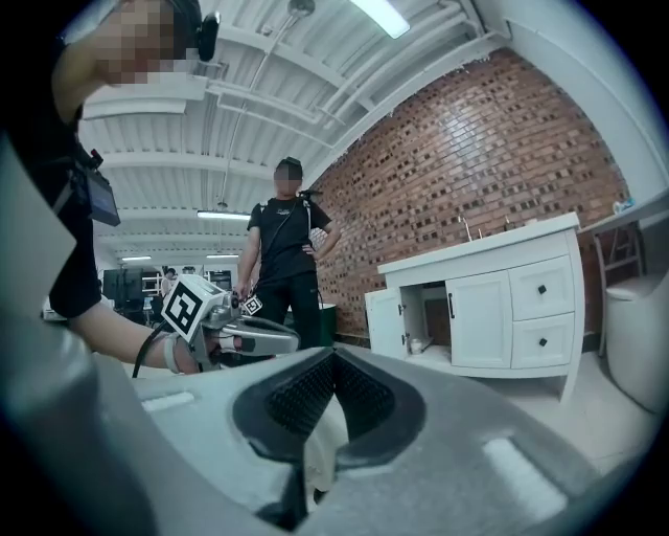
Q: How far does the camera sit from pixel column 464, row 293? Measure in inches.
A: ~23.8 inches
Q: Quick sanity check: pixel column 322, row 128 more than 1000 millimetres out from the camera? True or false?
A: true
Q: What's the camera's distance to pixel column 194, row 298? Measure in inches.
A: ~6.2 inches
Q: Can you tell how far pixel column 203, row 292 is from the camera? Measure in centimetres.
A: ~16.7 centimetres
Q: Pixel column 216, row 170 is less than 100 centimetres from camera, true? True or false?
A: false
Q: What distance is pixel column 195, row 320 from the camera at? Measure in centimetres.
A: ~15.0 centimetres
